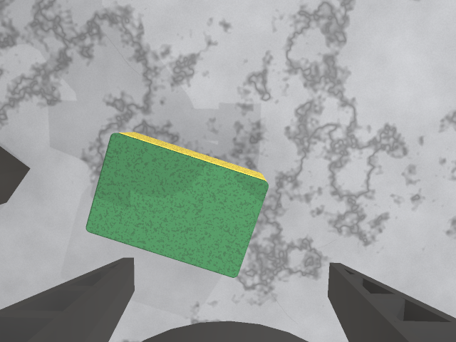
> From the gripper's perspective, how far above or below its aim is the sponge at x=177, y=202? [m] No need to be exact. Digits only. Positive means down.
-0.02
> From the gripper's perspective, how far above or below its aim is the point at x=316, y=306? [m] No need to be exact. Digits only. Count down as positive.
0.07
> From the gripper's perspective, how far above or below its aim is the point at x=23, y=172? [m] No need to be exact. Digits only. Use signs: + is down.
-0.03
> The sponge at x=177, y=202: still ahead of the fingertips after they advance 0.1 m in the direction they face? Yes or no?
no
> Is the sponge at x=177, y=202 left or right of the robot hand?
left
